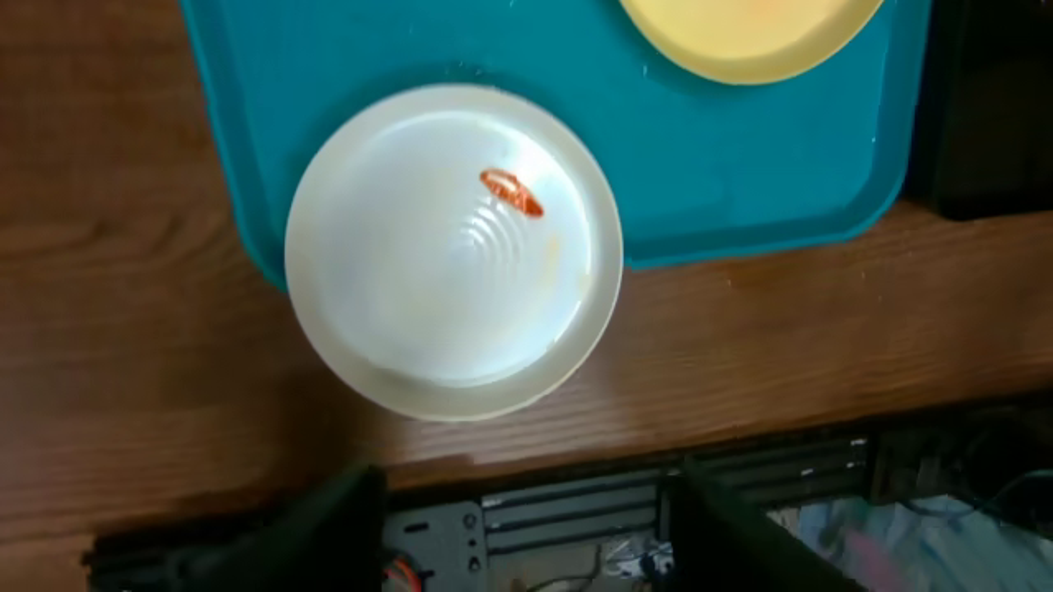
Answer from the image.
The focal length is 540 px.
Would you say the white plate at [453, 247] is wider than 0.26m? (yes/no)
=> no
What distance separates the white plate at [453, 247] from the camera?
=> 32cm
